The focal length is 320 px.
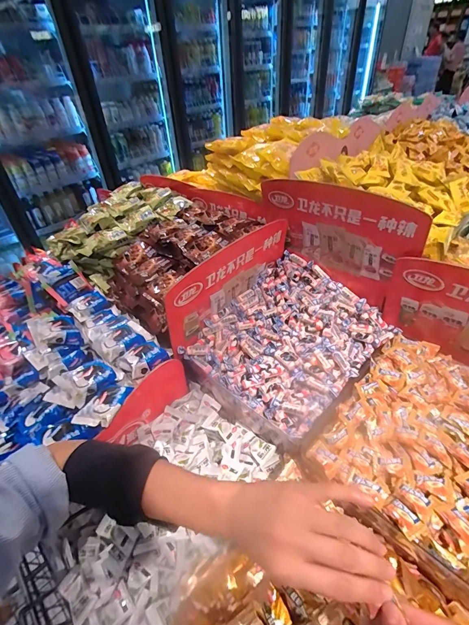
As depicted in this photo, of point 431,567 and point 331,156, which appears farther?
point 331,156

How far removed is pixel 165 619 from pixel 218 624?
64mm

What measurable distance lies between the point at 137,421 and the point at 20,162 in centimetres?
208.5

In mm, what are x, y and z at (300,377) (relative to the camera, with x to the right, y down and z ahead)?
(102, 100, 493)

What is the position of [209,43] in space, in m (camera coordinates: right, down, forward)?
(-0.170, -1.829, 2.167)

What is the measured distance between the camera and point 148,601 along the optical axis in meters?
0.390

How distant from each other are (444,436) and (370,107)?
3.058ft

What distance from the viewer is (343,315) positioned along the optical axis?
557mm

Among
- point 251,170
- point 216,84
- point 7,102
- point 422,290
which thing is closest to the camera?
point 422,290

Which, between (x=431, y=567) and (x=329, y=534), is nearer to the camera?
(x=329, y=534)

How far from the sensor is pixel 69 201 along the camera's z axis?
2.229 metres

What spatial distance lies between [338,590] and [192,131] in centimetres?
287.1

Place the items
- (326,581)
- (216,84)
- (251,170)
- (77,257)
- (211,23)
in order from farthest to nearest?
(216,84) > (211,23) > (77,257) > (251,170) > (326,581)

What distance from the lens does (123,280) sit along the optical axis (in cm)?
62.8

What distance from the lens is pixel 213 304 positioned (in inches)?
21.63

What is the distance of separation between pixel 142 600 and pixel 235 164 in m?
0.727

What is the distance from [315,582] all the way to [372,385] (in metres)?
0.299

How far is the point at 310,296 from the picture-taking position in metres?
0.579

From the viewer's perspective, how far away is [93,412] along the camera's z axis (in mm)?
458

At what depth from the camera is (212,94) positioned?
2435 millimetres

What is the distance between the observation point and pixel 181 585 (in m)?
0.384

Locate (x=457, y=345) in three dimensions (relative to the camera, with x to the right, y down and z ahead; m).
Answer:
(0.351, 0.052, 0.502)

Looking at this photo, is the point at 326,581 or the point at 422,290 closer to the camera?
the point at 326,581
